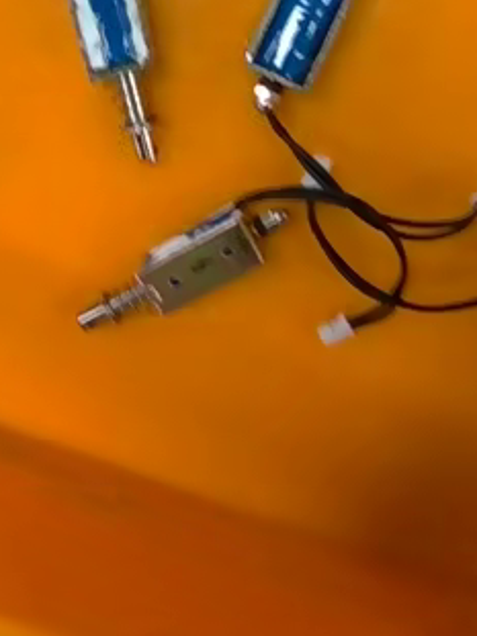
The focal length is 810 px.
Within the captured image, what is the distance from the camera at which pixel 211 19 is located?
189 mm

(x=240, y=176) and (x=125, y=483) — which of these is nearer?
(x=240, y=176)

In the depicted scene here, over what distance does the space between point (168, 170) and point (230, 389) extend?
0.207ft

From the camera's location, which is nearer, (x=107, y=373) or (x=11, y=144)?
(x=11, y=144)

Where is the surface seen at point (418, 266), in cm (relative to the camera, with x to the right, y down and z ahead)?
(4.6, -1.3, 21.2)

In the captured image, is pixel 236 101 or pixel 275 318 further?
pixel 275 318

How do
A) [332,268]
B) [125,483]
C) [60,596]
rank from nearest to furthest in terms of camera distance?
[60,596] < [332,268] < [125,483]

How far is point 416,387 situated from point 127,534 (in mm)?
89

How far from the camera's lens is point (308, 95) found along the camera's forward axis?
19.5 centimetres

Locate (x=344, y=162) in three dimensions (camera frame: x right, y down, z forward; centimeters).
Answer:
(2.6, -3.8, 20.1)

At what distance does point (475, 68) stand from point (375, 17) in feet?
0.088

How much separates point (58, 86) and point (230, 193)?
49 millimetres

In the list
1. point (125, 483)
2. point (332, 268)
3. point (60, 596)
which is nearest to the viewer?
point (60, 596)

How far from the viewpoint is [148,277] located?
0.200 metres

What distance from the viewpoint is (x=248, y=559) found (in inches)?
8.93

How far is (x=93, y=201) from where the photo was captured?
0.673 feet

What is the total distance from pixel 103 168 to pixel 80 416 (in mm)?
72

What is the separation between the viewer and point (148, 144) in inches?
7.73

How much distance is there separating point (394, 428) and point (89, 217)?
0.337 feet

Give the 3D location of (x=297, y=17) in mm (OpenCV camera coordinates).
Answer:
(12, -64, 173)

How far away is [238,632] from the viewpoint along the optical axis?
0.200m

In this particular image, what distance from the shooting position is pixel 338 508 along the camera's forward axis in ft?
0.786

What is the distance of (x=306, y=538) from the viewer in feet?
0.795
